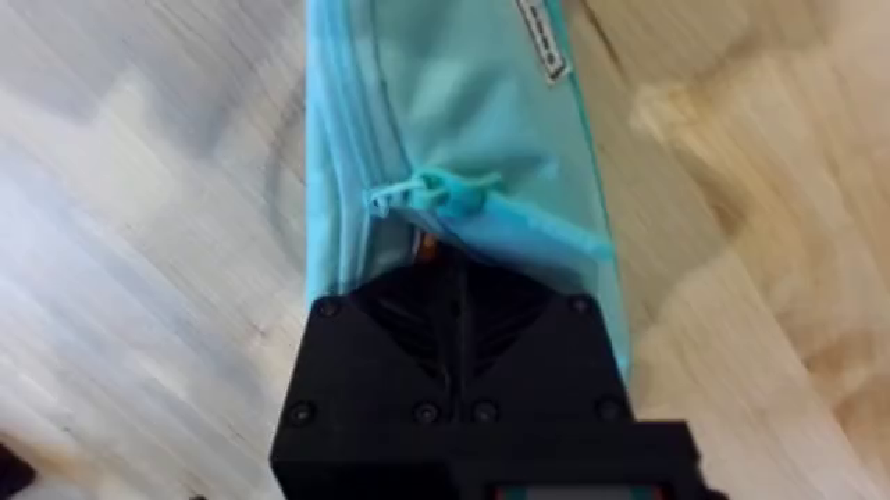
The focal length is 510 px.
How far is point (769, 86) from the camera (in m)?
0.198
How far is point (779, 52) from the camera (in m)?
0.193
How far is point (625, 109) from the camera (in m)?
0.205
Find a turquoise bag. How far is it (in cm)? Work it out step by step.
Position in the image: (449, 146)
Edges: (308, 186), (598, 186)
Size in the image = 598 - 308 = 290 px
Actual size: about 9.7 cm
Distance from the camera = focal length * actual size / size in the image = 510 * 9.7 / 290 = 17.1 cm
